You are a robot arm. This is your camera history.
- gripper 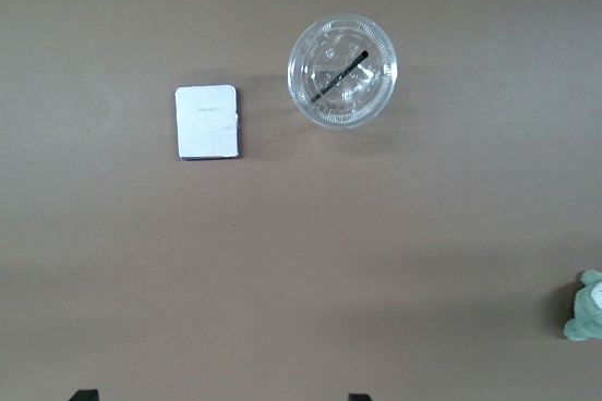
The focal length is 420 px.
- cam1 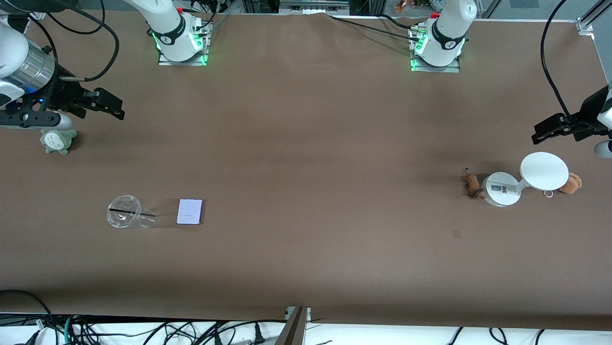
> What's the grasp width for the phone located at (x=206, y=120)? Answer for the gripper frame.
about 3.0 inches
